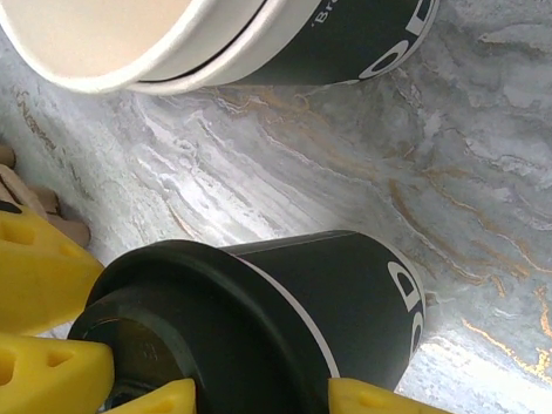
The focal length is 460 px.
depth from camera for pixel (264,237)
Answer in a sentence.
Seen from the camera, pixel (264,237) lies at a depth of 231 millimetres.
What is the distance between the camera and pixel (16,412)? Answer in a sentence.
Pixel (16,412) sits 86 millimetres from the camera.
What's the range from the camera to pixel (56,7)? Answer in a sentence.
Pixel (56,7) lies at roughly 113 millimetres from the camera.
